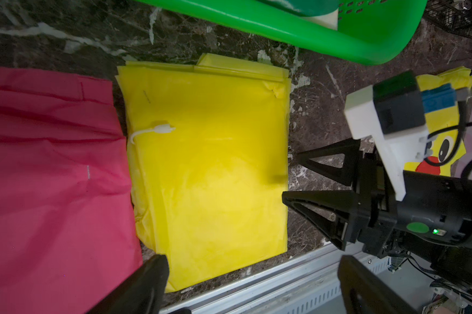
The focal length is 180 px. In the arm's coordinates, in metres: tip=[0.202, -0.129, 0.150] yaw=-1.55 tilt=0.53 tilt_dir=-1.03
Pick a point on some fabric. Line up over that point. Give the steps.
Fabric: pixel (208, 171)
Spot straight below the gripper: (203, 187)
Gap right in the picture: about 0.006 m
Gap up in the picture: about 0.016 m
Picture right, in the arm's axes = (cos(yaw), sin(yaw)) = (cos(-1.55), sin(-1.55)) = (0.021, -1.000)
Picture up, in the arm's axes = (-sin(yaw), cos(yaw)) = (1.000, 0.021)
Move = gap right * picture right + gap up * picture up = 0.006 * (0.021, -1.000) + 0.016 * (1.000, 0.021) = (0.016, -0.006) m
Goal = tip + move = (0.202, -0.129) + (0.016, -0.006) = (0.218, -0.135) m
Distance to move = sqrt(0.016^2 + (-0.006)^2) = 0.017 m
Lined up already (within 0.02 m)? 0.017 < 0.02, so yes
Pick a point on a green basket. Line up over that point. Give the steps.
Green basket: pixel (376, 24)
Spot straight below the gripper: (203, 187)
Gap right in the picture: about 0.173 m
Gap up in the picture: about 0.158 m
Picture right, in the arm's axes = (cos(yaw), sin(yaw)) = (cos(-1.55), sin(-1.55)) = (0.021, -1.000)
Picture up, in the arm's axes = (-sin(yaw), cos(yaw)) = (1.000, 0.021)
Move = gap right * picture right + gap up * picture up = 0.173 * (0.021, -1.000) + 0.158 * (1.000, 0.021) = (0.162, -0.170) m
Goal = tip + move = (0.202, -0.129) + (0.162, -0.170) = (0.364, -0.299) m
Distance to move = sqrt(0.162^2 + (-0.170)^2) = 0.235 m
Lined up already (within 0.02 m)? 0.235 >= 0.02, so no
